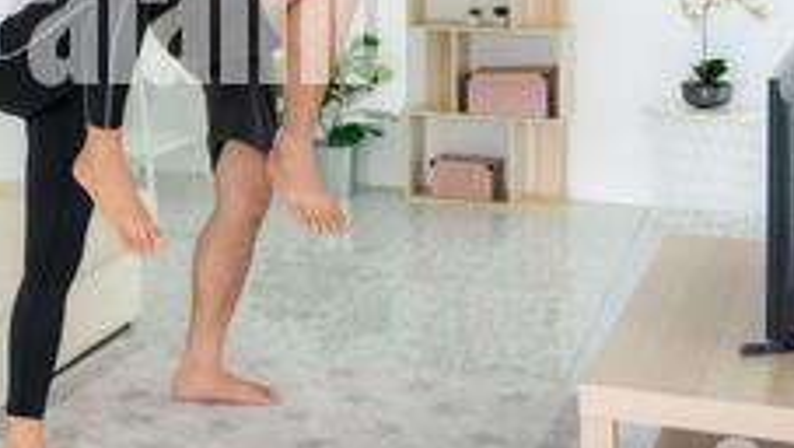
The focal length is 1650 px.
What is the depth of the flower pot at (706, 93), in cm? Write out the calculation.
Edge pixels: (680, 93), (733, 95)
Real size ~ 18.4 cm
Size in the image = sqrt((733 - 680)**2 + (95 - 93)**2) = 53 px
Depth = focal length * real size / size in the image = 1650 * 18.4 / 53 = 572.8 cm
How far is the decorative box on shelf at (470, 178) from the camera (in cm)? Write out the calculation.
Edge pixels: (428, 176), (504, 181)
Real size ~ 28.4 cm
Size in the image = sqrt((504 - 428)**2 + (181 - 176)**2) = 76 px
Depth = focal length * real size / size in the image = 1650 * 28.4 / 76 = 616.6 cm
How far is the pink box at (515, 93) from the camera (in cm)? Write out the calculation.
Edge pixels: (464, 93), (555, 93)
Real size ~ 33.1 cm
Size in the image = 555 - 464 = 91 px
Depth = focal length * real size / size in the image = 1650 * 33.1 / 91 = 600.2 cm
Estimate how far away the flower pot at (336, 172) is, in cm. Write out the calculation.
Edge pixels: (341, 145), (341, 201)
Real size ~ 21.2 cm
Size in the image = 201 - 145 = 56 px
Depth = focal length * real size / size in the image = 1650 * 21.2 / 56 = 624.6 cm
